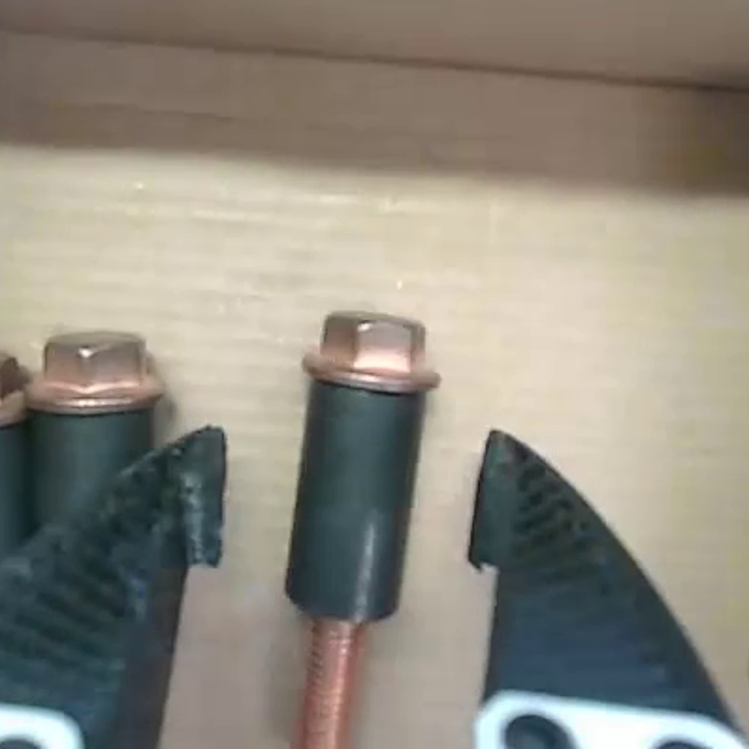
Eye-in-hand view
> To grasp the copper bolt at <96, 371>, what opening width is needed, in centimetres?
1.6 cm
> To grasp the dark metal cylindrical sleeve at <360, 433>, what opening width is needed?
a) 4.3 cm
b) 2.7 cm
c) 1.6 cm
c
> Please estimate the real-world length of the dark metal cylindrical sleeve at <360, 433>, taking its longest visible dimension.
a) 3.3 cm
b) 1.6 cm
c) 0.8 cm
a
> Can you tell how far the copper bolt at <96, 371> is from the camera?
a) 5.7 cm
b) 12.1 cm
b
